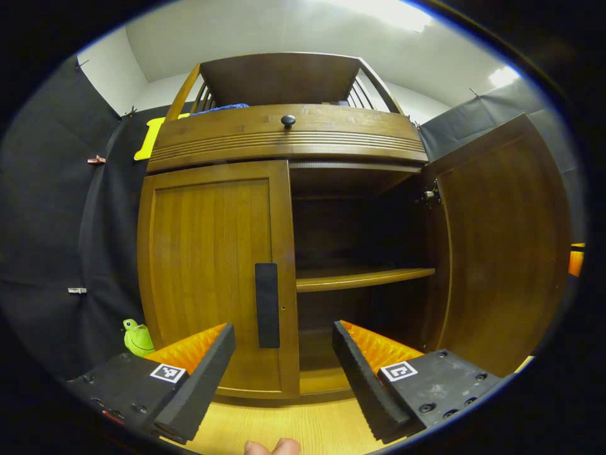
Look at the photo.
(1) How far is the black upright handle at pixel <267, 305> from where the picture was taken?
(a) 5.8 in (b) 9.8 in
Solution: (b)
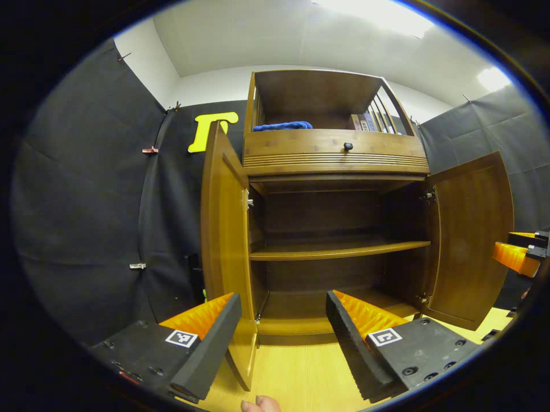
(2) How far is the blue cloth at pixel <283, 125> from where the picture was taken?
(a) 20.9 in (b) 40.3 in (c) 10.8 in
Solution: (a)
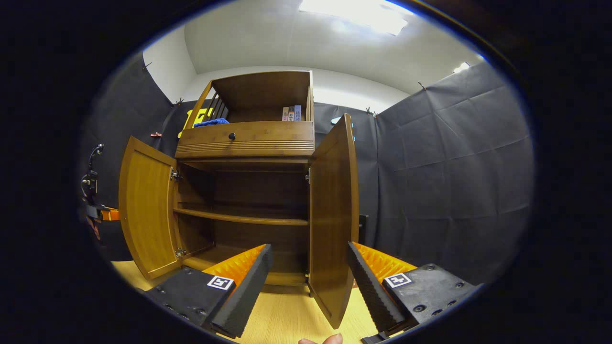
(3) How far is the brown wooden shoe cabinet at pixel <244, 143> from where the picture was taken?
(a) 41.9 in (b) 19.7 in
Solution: (b)
